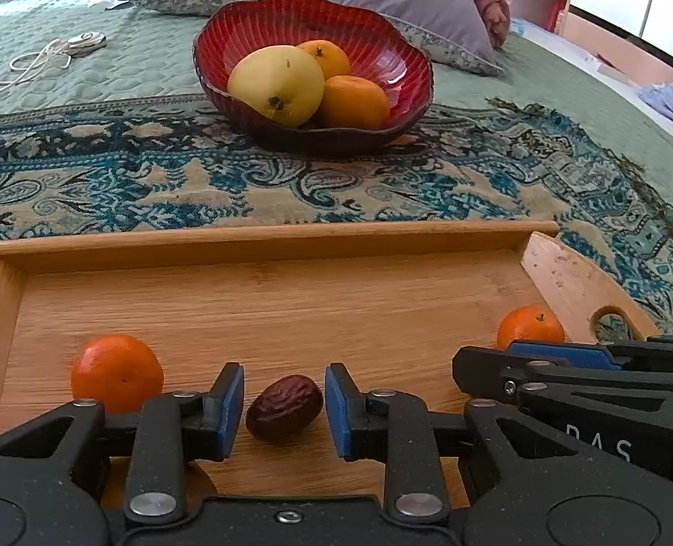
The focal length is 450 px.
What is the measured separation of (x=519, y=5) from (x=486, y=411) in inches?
71.30

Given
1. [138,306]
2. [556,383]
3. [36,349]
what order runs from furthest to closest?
[138,306], [36,349], [556,383]

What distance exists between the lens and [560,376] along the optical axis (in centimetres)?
12.6

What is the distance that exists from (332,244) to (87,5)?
88.7cm

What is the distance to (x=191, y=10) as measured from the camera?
658 mm

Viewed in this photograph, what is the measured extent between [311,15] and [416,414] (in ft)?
1.423

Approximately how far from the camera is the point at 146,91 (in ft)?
1.326

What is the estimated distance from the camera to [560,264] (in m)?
0.264

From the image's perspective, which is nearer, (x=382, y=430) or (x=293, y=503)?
(x=293, y=503)

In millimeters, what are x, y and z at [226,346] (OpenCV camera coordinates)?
(-49, 33, 196)

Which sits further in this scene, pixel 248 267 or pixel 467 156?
pixel 467 156

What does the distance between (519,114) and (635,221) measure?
23.5 cm

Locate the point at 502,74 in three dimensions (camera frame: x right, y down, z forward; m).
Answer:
(0.284, -0.327, 0.670)

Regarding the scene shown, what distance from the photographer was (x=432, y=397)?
19.7 cm

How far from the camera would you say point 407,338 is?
0.219 metres

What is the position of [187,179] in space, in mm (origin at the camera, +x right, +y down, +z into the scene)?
(-98, -62, 286)

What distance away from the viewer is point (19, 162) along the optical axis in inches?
10.70

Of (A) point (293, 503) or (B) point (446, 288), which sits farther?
(B) point (446, 288)

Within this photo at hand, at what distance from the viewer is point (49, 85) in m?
0.405

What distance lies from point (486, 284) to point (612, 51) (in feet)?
4.537

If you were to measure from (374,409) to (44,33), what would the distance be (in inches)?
31.43

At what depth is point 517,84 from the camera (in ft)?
2.175

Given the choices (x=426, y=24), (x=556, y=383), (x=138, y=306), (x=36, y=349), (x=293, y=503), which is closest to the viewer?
(x=293, y=503)
